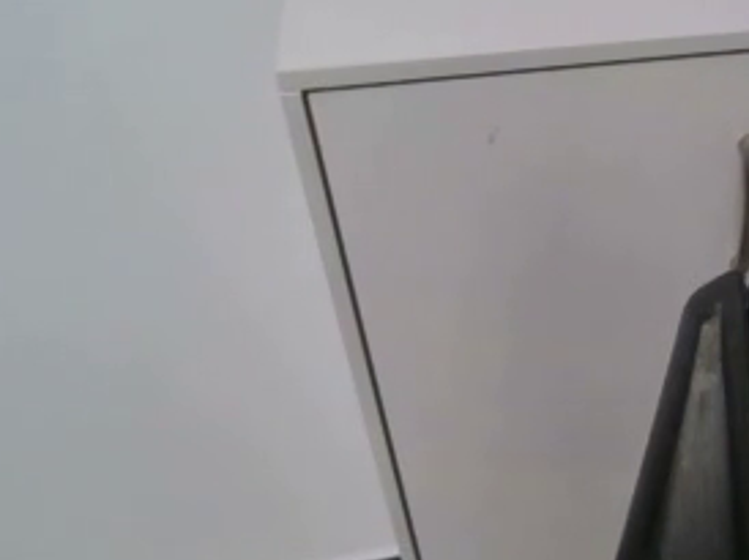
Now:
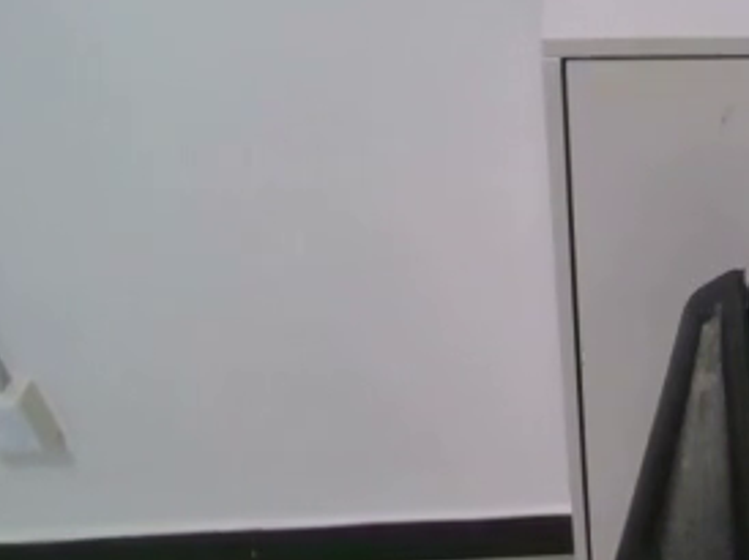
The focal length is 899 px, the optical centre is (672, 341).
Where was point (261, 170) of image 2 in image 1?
[8, 234]
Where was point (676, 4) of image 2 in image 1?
[425, 22]
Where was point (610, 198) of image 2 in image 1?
[383, 231]
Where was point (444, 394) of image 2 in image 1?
[263, 448]
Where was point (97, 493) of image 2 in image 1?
out of view
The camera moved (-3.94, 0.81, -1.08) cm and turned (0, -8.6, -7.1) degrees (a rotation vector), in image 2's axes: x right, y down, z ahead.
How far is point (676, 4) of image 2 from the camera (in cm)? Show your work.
Same point in image 1: (425, 22)
Lens distortion: small
Corrected for the turn = (425, 22) rotated by (0, 8.6, 7.1) degrees = (605, 11)
Parallax in x = 605 − 676 = -71 px
Pixels from centre = 605 − 672 = -67 px
Depth = (focal length × move right − pixels from centre × move ahead) ÷ parallax = (899 × (-3.94) − (-67) × (-1.08)) ÷ (-71) = (-3542.06 − 72.36) ÷ (-71) = -3614.42 ÷ (-71) = 50.9 cm
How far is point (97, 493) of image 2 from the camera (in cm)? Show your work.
Same point in image 1: out of view, so can't triangulate
Estimated depth ≈ 105.6 cm
